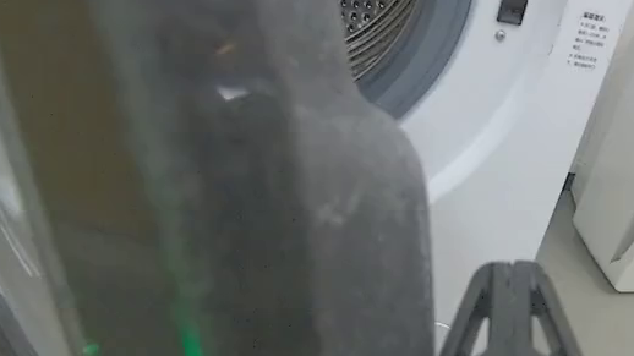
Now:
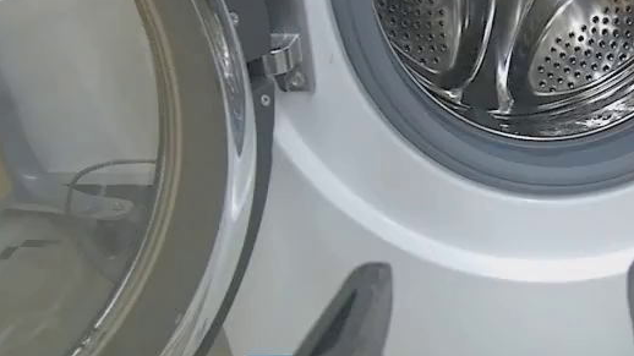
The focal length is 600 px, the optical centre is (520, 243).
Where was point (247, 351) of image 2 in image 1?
out of view
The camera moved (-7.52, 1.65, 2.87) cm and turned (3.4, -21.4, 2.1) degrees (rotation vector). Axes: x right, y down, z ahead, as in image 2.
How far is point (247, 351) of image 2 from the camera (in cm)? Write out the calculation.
Match in image 1: out of view, so can't triangulate
Depth ≈ 58.4 cm
